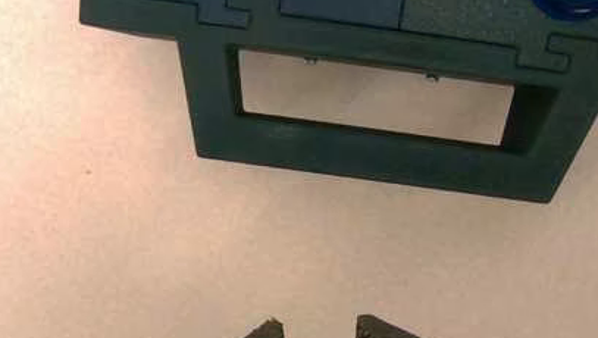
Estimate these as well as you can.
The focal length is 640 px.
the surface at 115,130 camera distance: 11.4 inches.
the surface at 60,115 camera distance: 11.4 inches.
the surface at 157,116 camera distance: 11.4 inches.
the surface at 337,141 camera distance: 8.1 inches.
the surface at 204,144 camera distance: 8.1 inches.
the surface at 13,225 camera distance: 11.7 inches.
